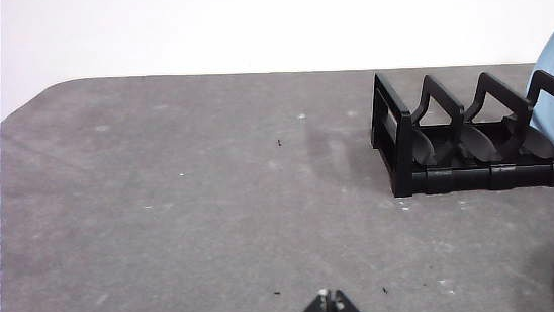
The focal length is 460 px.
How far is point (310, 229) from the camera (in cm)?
37.2
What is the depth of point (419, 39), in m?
0.758
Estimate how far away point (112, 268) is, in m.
0.332
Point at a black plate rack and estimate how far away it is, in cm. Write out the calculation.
Pixel: (463, 154)
Edges: (507, 86), (510, 187)
Apparent size = sqrt((510 - 507)^2 + (187 - 86)^2) = 101 px
Physical size: about 9.4 cm
Depth = focal length * physical size / apparent size = 460 * 9.4 / 101 = 42.8 cm
